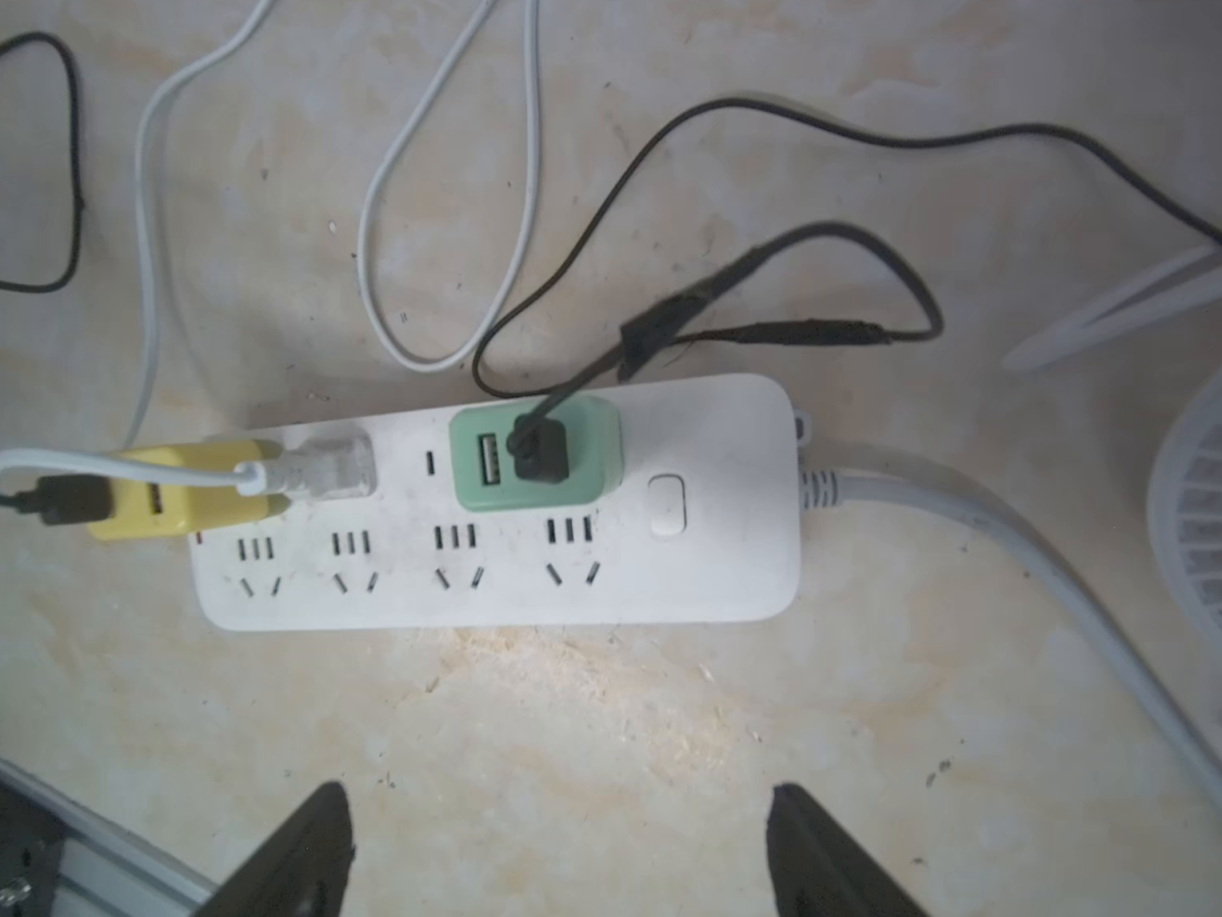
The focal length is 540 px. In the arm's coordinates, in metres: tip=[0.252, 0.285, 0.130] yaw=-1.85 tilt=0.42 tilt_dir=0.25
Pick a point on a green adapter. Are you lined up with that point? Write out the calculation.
Green adapter: pixel (589, 470)
Going straight down, the gripper lands at: (621, 608)
Gap right in the picture ~ -0.004 m
Gap up in the picture ~ 0.048 m
Picture right, in the arm's axes = (cos(yaw), sin(yaw)) = (cos(-1.85), sin(-1.85)) = (-0.276, -0.961)
Picture up, in the arm's axes = (-sin(yaw), cos(yaw)) = (0.961, -0.276)
Move = gap right * picture right + gap up * picture up = -0.004 * (-0.276, -0.961) + 0.048 * (0.961, -0.276) = (0.047, -0.009) m
Goal = tip + move = (0.252, 0.285) + (0.047, -0.009) = (0.299, 0.276) m
Length of the move = sqrt(0.047**2 + (-0.009)**2) = 0.048 m
Lined up (within 0.02 m)? 0.048 >= 0.02, so no
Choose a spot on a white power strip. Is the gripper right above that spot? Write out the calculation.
White power strip: pixel (492, 593)
Going straight down, the gripper lands at: (621, 608)
Gap right in the picture ~ -0.045 m
Gap up in the picture ~ 0.002 m
Picture right, in the arm's axes = (cos(yaw), sin(yaw)) = (cos(-1.85), sin(-1.85)) = (-0.276, -0.961)
Picture up, in the arm's axes = (-sin(yaw), cos(yaw)) = (0.961, -0.276)
Move = gap right * picture right + gap up * picture up = -0.045 * (-0.276, -0.961) + 0.002 * (0.961, -0.276) = (0.014, 0.043) m
Goal = tip + move = (0.252, 0.285) + (0.014, 0.043) = (0.266, 0.328) m
Length of the move = sqrt(0.014**2 + 0.043**2) = 0.045 m
Lined up (within 0.02 m)? 0.045 >= 0.02, so no
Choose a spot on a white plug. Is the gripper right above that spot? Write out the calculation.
White plug: pixel (335, 471)
Going straight down, the gripper lands at: (621, 608)
Gap right in the picture ~ -0.094 m
Gap up in the picture ~ 0.042 m
Picture right, in the arm's axes = (cos(yaw), sin(yaw)) = (cos(-1.85), sin(-1.85)) = (-0.276, -0.961)
Picture up, in the arm's axes = (-sin(yaw), cos(yaw)) = (0.961, -0.276)
Move = gap right * picture right + gap up * picture up = -0.094 * (-0.276, -0.961) + 0.042 * (0.961, -0.276) = (0.066, 0.079) m
Goal = tip + move = (0.252, 0.285) + (0.066, 0.079) = (0.318, 0.364) m
Length of the move = sqrt(0.066**2 + 0.079**2) = 0.103 m
Lined up (within 0.02 m)? 0.103 >= 0.02, so no
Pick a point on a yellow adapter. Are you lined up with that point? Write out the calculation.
Yellow adapter: pixel (175, 493)
Going straight down, the gripper lands at: (621, 608)
Gap right in the picture ~ -0.130 m
Gap up in the picture ~ 0.038 m
Picture right, in the arm's axes = (cos(yaw), sin(yaw)) = (cos(-1.85), sin(-1.85)) = (-0.276, -0.961)
Picture up, in the arm's axes = (-sin(yaw), cos(yaw)) = (0.961, -0.276)
Move = gap right * picture right + gap up * picture up = -0.130 * (-0.276, -0.961) + 0.038 * (0.961, -0.276) = (0.072, 0.114) m
Goal = tip + move = (0.252, 0.285) + (0.072, 0.114) = (0.324, 0.399) m
Length of the move = sqrt(0.072**2 + 0.114**2) = 0.135 m
Lined up (within 0.02 m)? 0.135 >= 0.02, so no
